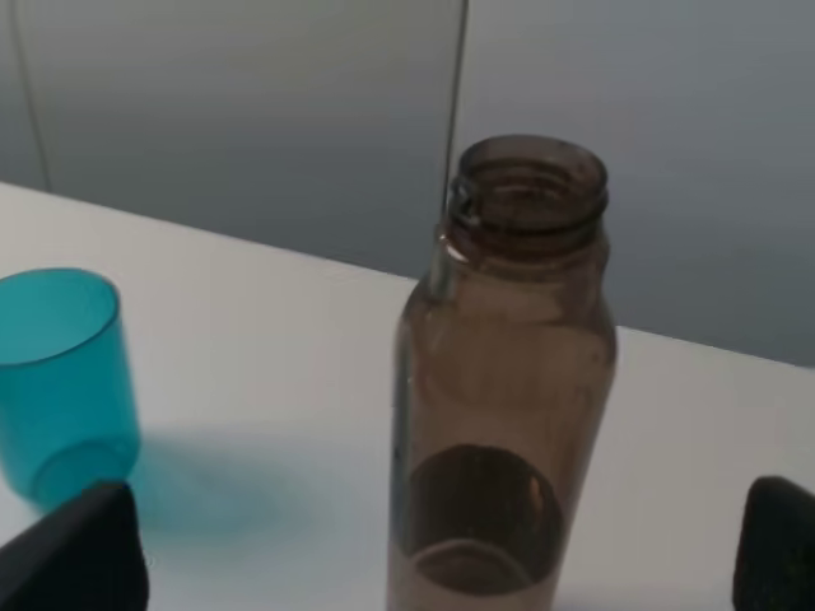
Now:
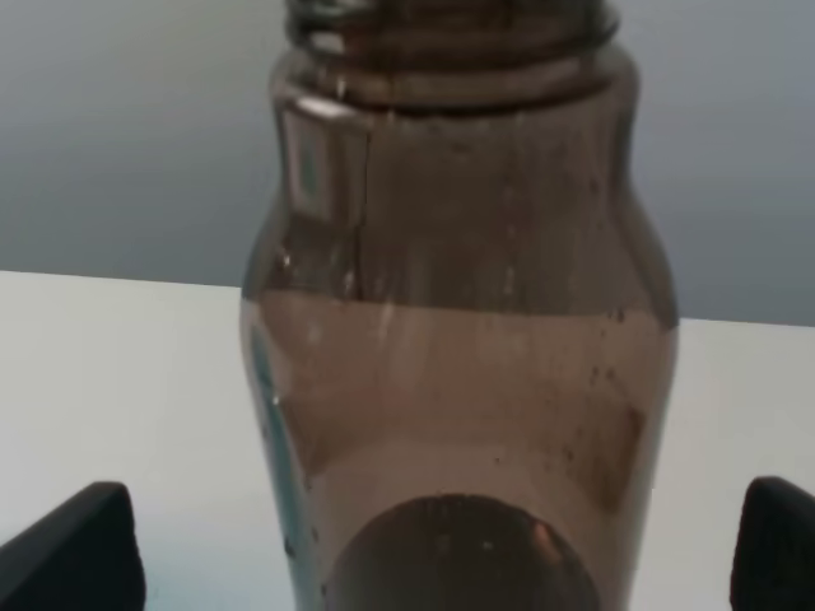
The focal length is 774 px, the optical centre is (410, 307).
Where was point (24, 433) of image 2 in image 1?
[185, 341]
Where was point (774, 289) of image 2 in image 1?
[783, 318]
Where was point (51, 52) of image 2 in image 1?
[222, 40]
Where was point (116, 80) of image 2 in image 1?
[269, 69]
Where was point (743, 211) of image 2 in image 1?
[765, 250]
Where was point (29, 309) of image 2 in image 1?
[188, 247]
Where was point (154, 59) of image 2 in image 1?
[302, 57]
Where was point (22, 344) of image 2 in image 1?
[182, 273]
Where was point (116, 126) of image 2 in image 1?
[262, 104]
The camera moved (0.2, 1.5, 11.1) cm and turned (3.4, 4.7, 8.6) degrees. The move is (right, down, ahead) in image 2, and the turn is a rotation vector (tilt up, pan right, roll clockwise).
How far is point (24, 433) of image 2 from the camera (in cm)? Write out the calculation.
In image 1: (185, 341)
Lens distortion: small
Corrected for the turn = (185, 341) rotated by (-3.4, -4.7, -8.6) degrees = (124, 428)
Parallax in x = 124 − 24 = 100 px
Pixels from centre = 124 − 410 = -286 px
Depth = (focal length × move right − pixels from centre × move ahead) / parallax = (774 × 0.2 − (-286) × 11.1) / 100 = (154.8 − (-3174.6)) / 100 = 3329.4 / 100 = 33.3 cm
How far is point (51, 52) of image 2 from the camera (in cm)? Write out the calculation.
In image 1: (222, 40)
Lens distortion: small
Corrected for the turn = (222, 40) rotated by (-3.4, -4.7, -8.6) degrees = (122, 120)
Parallax in x = 122 − 51 = 71 px
Pixels from centre = 122 − 410 = -288 px
Depth = (focal length × move right − pixels from centre × move ahead) / parallax = (774 × 0.2 − (-288) × 11.1) / 71 = (154.8 − (-3196.8)) / 71 = 3351.6 / 71 = 47.2 cm
